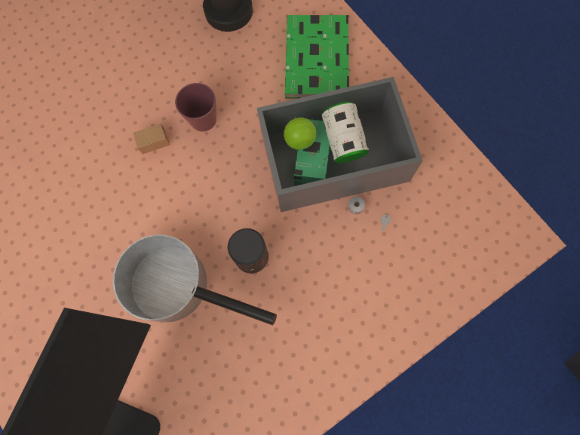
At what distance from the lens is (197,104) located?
111.6cm

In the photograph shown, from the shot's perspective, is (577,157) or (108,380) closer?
(108,380)

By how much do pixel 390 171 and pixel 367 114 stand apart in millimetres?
209

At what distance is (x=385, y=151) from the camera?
1.089 metres

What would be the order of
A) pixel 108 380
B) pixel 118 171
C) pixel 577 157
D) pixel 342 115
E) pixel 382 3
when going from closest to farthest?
1. pixel 108 380
2. pixel 342 115
3. pixel 118 171
4. pixel 577 157
5. pixel 382 3

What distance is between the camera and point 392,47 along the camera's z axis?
83.67 inches

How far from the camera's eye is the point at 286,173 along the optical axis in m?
1.080

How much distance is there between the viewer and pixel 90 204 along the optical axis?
1075mm

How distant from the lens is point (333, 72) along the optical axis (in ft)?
3.708

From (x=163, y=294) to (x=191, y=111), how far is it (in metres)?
0.431

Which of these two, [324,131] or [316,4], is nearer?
[324,131]

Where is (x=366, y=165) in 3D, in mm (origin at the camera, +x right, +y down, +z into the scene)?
(174, -119, 1080)

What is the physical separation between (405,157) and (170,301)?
1.947 ft

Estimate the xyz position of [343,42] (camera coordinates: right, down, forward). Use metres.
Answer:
(0.130, -0.427, 1.153)

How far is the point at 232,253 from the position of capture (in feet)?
3.026

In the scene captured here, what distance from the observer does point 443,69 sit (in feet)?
6.849

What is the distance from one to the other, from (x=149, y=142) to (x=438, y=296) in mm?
720
